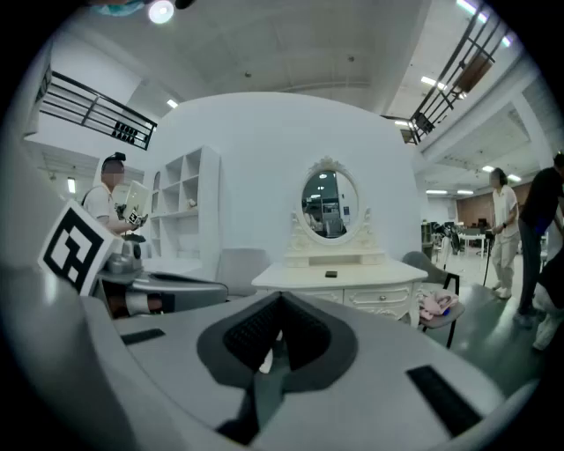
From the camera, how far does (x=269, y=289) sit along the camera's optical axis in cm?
65.7

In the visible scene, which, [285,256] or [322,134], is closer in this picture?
[285,256]

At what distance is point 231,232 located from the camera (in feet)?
4.00

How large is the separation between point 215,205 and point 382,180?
5.042 feet

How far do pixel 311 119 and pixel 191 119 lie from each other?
5.584 feet

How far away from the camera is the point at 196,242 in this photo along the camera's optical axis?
1.33 m

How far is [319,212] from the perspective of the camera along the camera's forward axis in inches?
41.34

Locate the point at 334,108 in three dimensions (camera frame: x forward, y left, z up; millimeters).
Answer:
(1018, -500, 1170)

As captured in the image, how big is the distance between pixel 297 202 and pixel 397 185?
34.50 inches

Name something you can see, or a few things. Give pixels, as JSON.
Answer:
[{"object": "oval mirror", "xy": [330, 203]}]

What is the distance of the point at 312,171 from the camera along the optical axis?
1.01m

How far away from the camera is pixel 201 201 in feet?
3.42

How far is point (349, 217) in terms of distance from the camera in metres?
1.00

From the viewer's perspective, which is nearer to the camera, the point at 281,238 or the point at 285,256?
the point at 285,256

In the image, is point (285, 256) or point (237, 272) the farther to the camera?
point (237, 272)

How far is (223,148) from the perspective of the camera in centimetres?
126.2

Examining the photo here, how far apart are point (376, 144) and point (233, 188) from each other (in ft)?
4.63

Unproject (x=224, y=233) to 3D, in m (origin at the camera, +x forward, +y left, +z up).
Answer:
(1.235, 0.587, -0.075)
